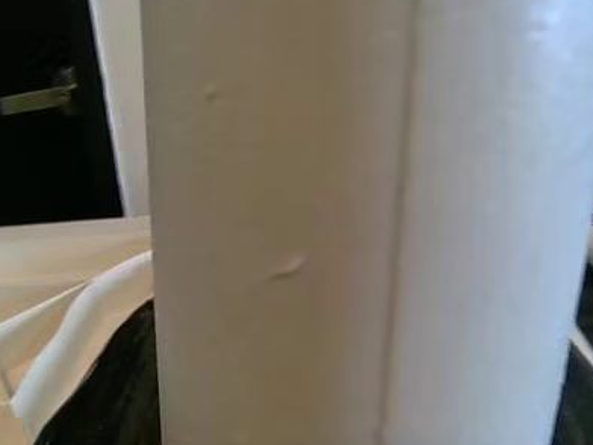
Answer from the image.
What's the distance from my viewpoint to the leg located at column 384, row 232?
5.6 cm.
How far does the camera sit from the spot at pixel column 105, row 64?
70.6 cm.
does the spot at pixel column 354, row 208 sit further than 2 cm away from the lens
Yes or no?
Yes.
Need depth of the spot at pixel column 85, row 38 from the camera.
69.8 cm.
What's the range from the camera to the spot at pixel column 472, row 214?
5.7 cm.
